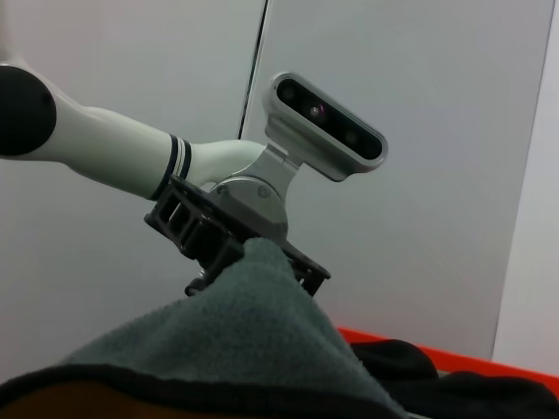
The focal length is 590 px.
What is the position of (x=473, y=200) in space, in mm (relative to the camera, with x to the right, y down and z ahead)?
(262, -13, 796)

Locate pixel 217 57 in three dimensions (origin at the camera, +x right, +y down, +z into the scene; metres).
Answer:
(-0.073, -0.182, 0.720)

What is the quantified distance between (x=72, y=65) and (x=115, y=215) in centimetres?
17.4

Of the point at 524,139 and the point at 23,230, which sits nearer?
the point at 23,230

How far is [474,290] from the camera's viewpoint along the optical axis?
79.3cm

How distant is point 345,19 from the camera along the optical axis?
759mm

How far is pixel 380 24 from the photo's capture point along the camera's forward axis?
771mm

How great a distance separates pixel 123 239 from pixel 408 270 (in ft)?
1.177

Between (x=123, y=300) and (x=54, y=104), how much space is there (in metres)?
0.346

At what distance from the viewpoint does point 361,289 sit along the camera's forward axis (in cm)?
75.3

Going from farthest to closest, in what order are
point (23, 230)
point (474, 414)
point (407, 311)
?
point (407, 311) > point (23, 230) > point (474, 414)

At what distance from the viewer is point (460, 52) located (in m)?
0.798

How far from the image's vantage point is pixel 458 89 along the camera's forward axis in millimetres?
796

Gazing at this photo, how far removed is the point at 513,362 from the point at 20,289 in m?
0.604

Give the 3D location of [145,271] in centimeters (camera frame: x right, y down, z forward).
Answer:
(-15.4, 7.2, 69.1)

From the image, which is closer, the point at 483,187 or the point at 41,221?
the point at 41,221

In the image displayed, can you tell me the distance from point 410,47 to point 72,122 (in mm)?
517

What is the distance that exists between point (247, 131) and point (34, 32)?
0.255m

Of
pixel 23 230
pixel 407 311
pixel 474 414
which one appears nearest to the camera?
pixel 474 414

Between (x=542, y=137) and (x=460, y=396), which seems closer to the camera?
(x=460, y=396)

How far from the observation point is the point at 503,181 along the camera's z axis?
0.809 m

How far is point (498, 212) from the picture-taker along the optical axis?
805mm

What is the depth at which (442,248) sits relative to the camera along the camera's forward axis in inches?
30.82
